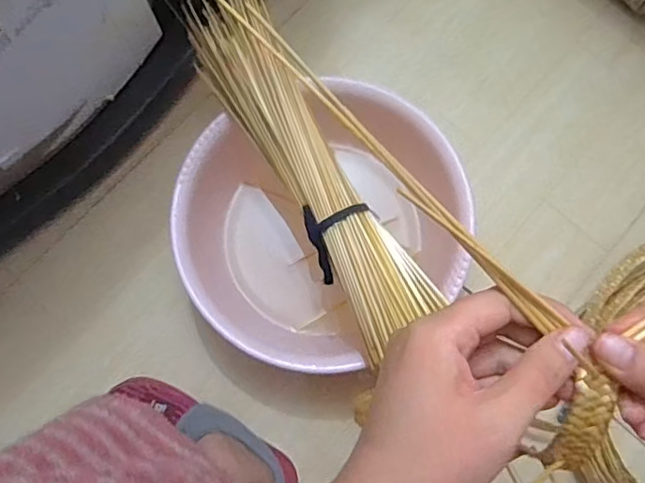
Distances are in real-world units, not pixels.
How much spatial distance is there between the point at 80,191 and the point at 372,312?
0.459 meters

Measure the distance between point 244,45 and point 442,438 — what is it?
526 mm

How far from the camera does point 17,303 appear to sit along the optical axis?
791 millimetres

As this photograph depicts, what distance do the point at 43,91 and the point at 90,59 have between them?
0.232 feet

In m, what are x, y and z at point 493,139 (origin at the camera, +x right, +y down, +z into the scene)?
(0.250, -0.150, 0.830)

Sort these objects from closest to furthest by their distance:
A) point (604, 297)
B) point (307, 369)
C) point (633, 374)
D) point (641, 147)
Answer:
1. point (633, 374)
2. point (307, 369)
3. point (604, 297)
4. point (641, 147)

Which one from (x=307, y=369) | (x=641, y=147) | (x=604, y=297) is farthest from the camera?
(x=641, y=147)

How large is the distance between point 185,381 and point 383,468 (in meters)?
0.564

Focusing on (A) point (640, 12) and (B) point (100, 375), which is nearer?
(B) point (100, 375)

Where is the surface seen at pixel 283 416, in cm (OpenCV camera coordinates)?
(-5.2, 23.4, 76.1)

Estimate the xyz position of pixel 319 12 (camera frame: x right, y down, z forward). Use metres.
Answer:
(-0.005, -0.347, 0.860)

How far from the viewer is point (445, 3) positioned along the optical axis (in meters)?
0.853

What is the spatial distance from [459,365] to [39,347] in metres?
0.698

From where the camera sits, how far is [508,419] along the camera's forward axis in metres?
0.243

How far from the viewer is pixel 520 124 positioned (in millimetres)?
834

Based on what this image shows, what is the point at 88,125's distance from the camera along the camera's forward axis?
76.7 centimetres

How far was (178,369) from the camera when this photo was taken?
0.770 metres

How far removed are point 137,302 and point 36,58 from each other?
338 millimetres

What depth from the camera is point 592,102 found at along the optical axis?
2.754 ft

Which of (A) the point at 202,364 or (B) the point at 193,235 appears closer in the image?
(B) the point at 193,235

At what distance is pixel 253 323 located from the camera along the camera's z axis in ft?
2.298

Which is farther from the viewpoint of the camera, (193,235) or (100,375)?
(100,375)

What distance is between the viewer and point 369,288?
602mm
